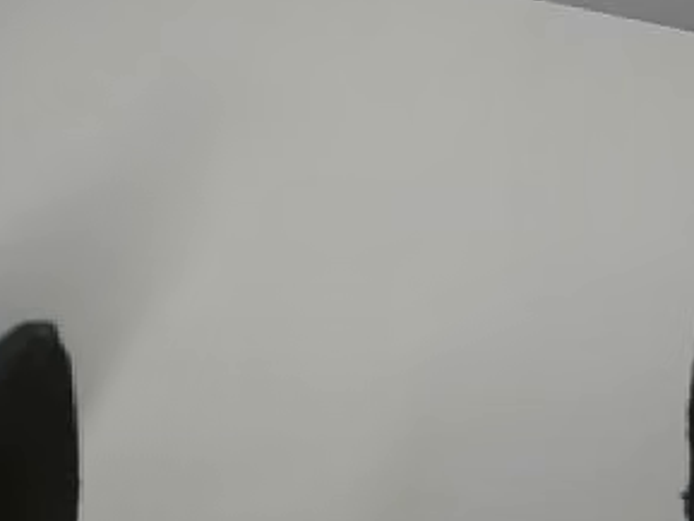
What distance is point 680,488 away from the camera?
34.0 centimetres

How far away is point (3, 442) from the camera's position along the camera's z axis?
0.102 meters

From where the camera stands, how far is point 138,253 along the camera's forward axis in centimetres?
39.9

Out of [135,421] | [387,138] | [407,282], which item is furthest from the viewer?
[387,138]

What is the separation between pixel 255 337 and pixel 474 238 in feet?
0.292

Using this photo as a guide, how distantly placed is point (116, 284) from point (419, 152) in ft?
0.420

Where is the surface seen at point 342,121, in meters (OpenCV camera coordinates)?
(-0.002, -0.055, 0.461)

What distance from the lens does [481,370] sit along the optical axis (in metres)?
0.368

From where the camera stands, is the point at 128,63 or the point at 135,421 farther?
the point at 128,63

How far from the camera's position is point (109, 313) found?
14.89 inches

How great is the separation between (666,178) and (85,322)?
0.221 m

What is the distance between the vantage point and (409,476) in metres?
0.338

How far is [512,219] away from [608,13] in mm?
193

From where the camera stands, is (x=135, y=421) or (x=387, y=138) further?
(x=387, y=138)

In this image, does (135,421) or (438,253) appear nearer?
(135,421)

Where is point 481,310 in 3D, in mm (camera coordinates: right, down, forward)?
(44, 16, 387)

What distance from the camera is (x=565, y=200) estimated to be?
43.2 cm

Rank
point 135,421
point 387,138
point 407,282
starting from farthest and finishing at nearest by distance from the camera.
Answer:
point 387,138, point 407,282, point 135,421

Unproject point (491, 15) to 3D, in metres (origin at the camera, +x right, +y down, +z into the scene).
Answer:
(0.065, -0.111, 0.526)

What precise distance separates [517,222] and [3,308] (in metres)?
0.176

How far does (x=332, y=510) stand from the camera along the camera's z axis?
329 mm

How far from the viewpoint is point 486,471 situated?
341mm

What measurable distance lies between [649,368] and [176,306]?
0.151 m
